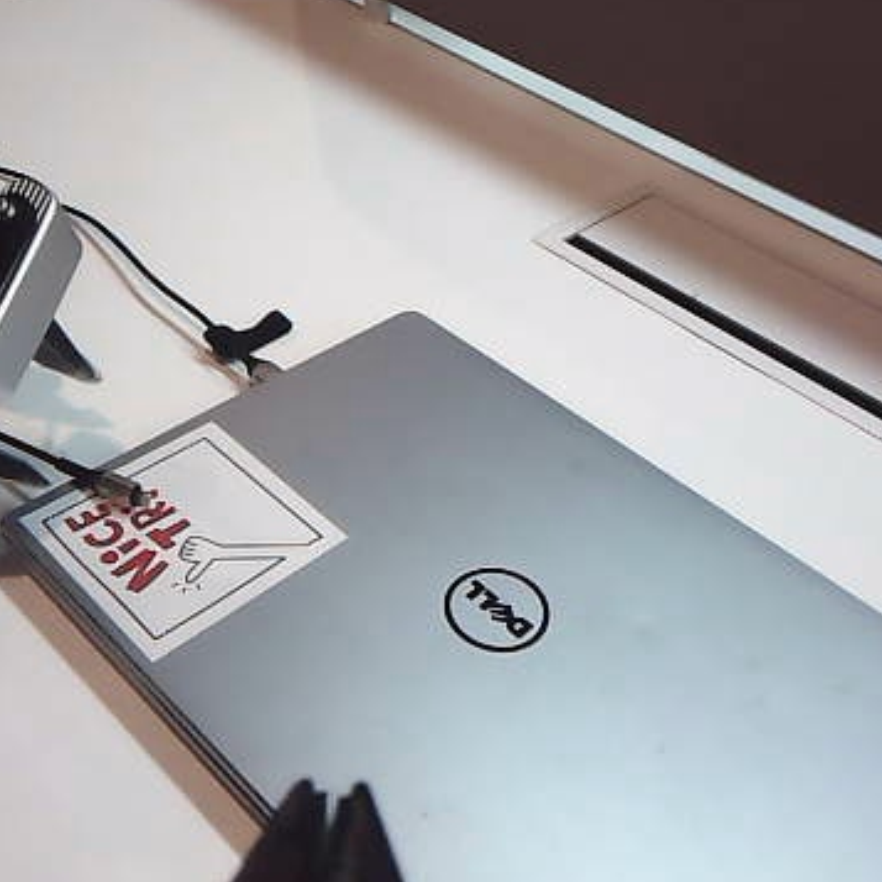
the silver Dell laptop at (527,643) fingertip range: 13 inches
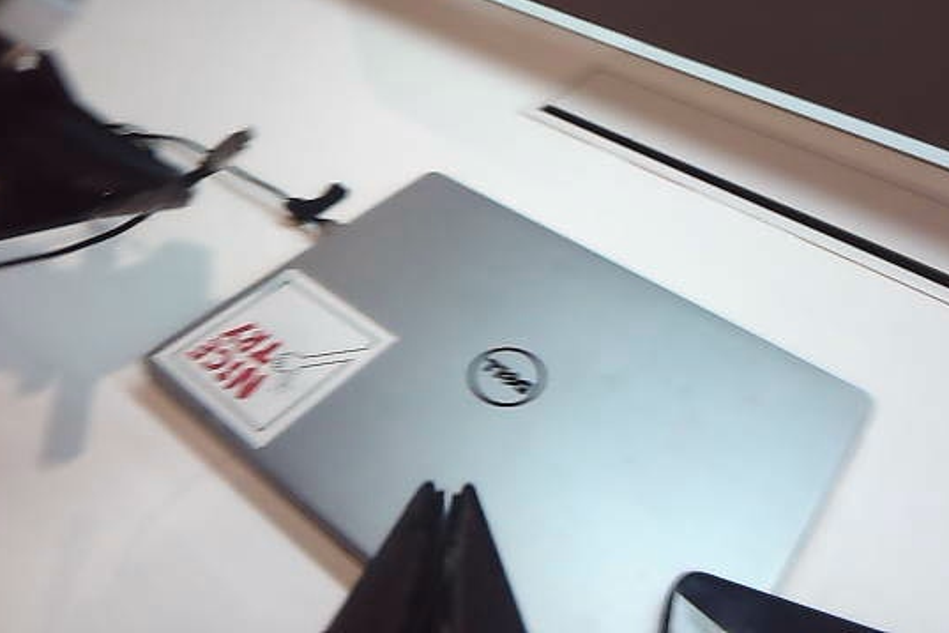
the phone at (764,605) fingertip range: 11 inches
